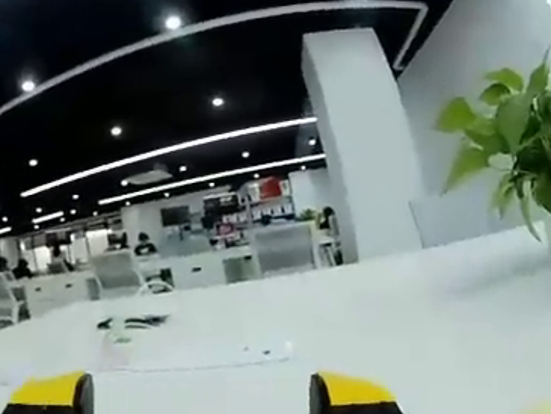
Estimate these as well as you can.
Which of the two, point column 0, row 293 or point column 206, row 185, is further from the camera? Return JSON.
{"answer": "point column 206, row 185"}

From where this photo was taken, how far away is point column 36, row 26, in meters? A rough figure will do. Return JSON.
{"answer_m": 1.8}

I'd like the distance from the camera to point column 50, row 89. [meters] A rough figure will do. Return JSON.
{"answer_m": 2.7}

Is point column 44, row 340 located more distant from the camera compared to point column 71, row 38? Return JSON.
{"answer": false}

please estimate depth for point column 165, row 17
[meters] A rough figure will do. Return JSON.
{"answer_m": 2.3}

Quick check: how far is point column 206, row 185 from point column 71, row 38, in meters? A rough figure will do. Return JSON.
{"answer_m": 2.9}

Now find how far point column 44, row 340 is from point column 36, row 26. [meters] A rough figure will do. Return JSON.
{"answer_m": 2.7}

What's the 3D distance point column 0, row 293 to point column 50, row 89, in meters? A rough figure will do. Return JSON.
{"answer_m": 2.3}

